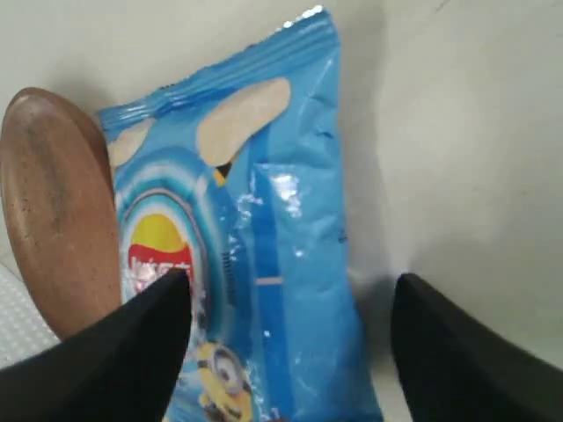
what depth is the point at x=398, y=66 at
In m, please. 0.108 m
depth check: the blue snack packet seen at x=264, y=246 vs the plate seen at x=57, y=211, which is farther the plate
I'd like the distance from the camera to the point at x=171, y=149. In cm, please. 13.7 cm
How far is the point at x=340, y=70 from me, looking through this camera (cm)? 11.8 cm
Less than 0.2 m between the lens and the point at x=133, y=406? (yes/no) yes
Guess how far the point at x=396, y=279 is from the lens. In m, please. 0.120 m
